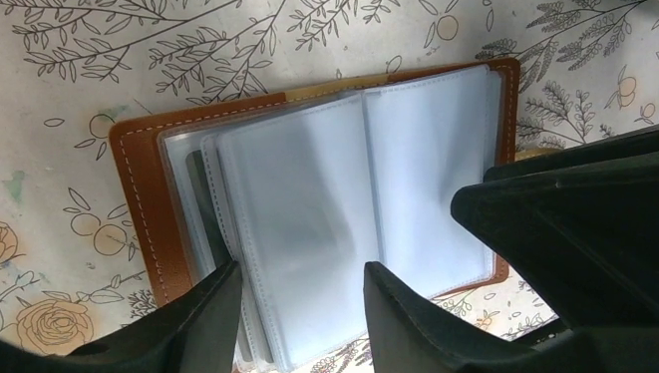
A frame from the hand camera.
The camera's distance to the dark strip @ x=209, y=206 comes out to 150mm.
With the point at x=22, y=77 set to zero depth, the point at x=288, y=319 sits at 32mm.
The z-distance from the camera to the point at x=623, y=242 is 127mm.
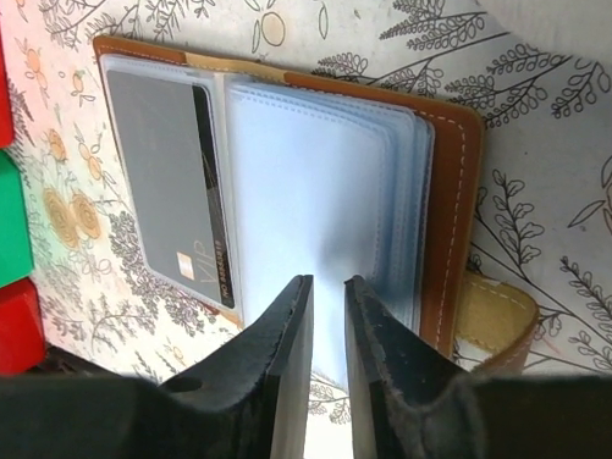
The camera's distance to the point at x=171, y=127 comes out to 182mm.
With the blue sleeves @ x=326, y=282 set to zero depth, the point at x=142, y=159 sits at 46mm.
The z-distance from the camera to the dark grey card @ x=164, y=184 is 201mm.
